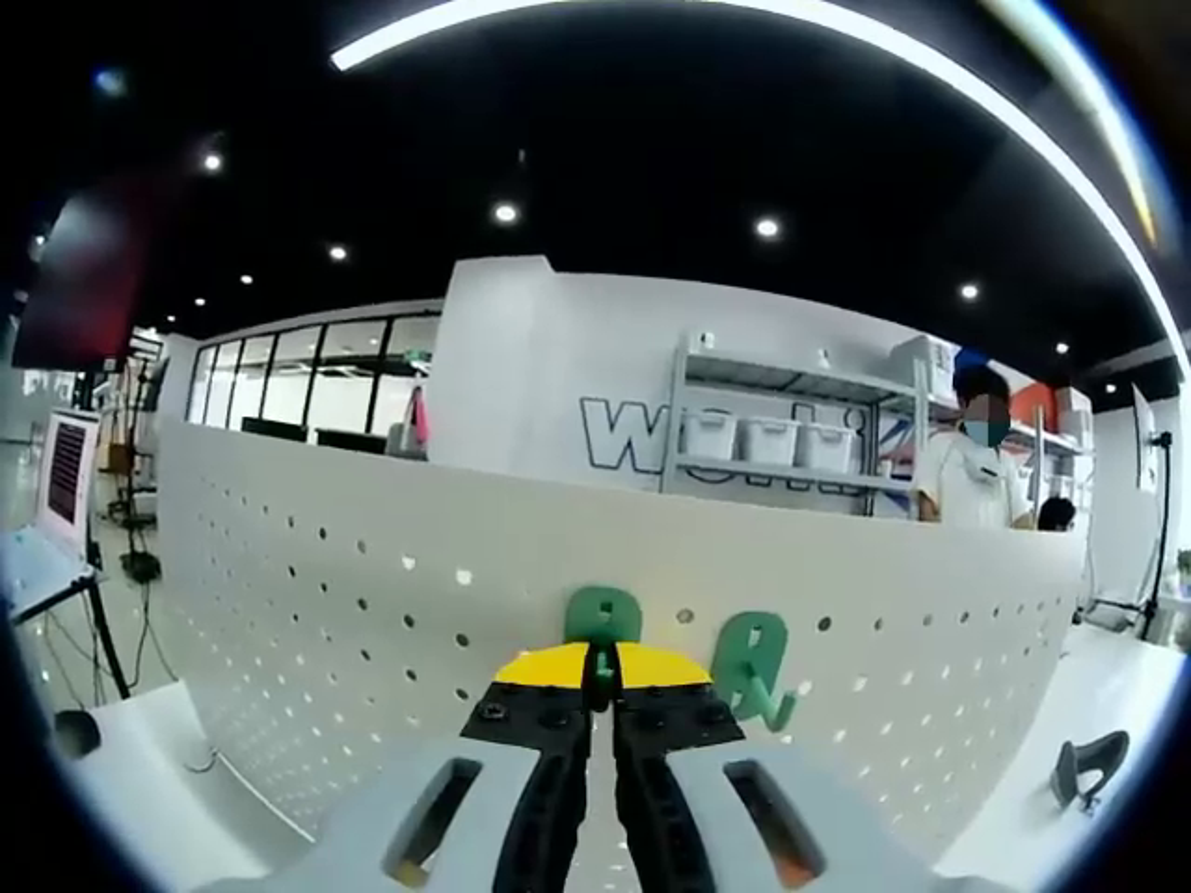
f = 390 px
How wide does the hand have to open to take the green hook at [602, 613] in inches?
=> 1.0 inches.
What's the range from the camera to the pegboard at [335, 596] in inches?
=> 5.5 inches.
